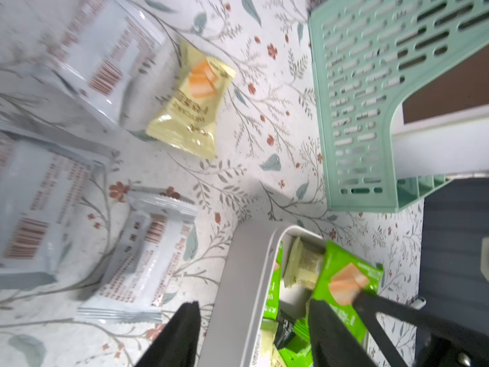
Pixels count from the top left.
[INFO] fingertip distance (the small green packet at 296,352): 160 mm
[INFO] the pale yellow packet at 184,124 relative offset (hand frame): 52 mm left, 50 mm up, 112 mm forward
